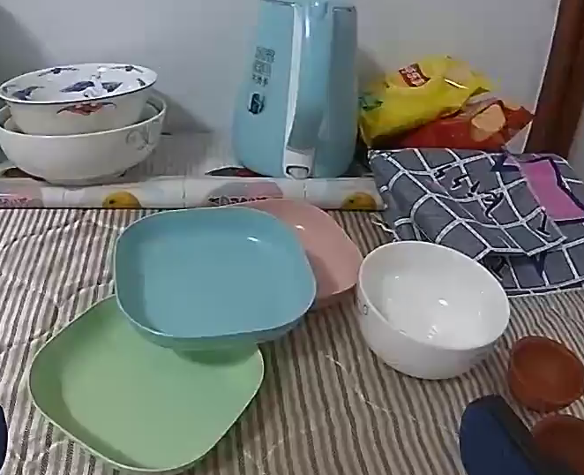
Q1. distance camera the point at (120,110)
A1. From the viewpoint of this photo, the point at (120,110) is 0.512 m away.

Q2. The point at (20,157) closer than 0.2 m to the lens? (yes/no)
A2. No.

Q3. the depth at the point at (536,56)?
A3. The estimated depth of the point at (536,56) from the camera is 0.741 m.

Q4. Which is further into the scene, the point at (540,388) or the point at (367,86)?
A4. Between the point at (540,388) and the point at (367,86), the object deeper in the scene is the point at (367,86).

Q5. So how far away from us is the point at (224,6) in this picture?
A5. From the viewpoint of this photo, the point at (224,6) is 0.624 m away.

